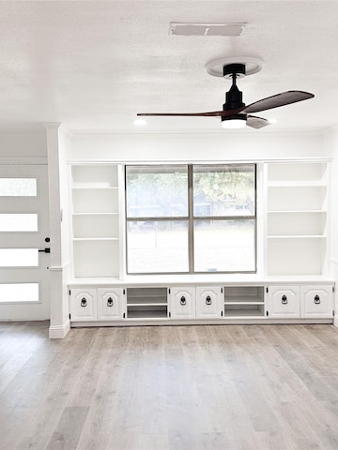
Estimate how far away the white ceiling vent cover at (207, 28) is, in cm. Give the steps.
Edges: (169, 29), (243, 29)
Actual span ≈ 38.4 cm
Span in pixels = 243 − 169 = 74 px
Focal length ≈ 450 px
Distance = focal length × actual span / span in pixels = 450 × 38.4 / 74 = 233.5 cm
